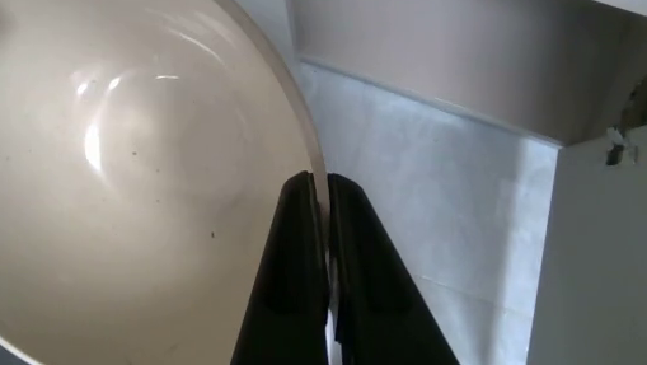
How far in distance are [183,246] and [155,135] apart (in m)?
0.051

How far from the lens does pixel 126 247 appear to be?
181 millimetres

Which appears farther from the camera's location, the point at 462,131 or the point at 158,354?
the point at 462,131

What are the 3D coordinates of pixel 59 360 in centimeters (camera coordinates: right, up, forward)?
(-10.1, -6.8, 14.8)

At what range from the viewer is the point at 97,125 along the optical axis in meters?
0.178

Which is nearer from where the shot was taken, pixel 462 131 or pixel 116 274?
pixel 116 274

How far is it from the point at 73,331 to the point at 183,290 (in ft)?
0.151

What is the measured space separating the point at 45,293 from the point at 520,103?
25.20 inches

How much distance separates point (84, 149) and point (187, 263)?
7.0cm

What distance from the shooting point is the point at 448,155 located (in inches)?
27.89

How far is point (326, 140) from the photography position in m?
0.714

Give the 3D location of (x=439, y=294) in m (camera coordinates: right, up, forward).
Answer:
(0.187, -0.184, 0.687)

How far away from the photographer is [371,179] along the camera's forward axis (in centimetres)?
70.6

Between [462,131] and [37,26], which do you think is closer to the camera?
[37,26]

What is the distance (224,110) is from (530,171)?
2.159ft

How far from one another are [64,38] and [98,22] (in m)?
0.017

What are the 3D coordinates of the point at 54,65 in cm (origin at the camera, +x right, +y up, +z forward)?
(-11.0, 4.8, 16.1)

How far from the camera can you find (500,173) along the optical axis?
0.706 metres

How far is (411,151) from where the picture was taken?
0.708m

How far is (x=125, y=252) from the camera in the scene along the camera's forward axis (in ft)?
0.592

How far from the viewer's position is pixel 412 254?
69.7 cm
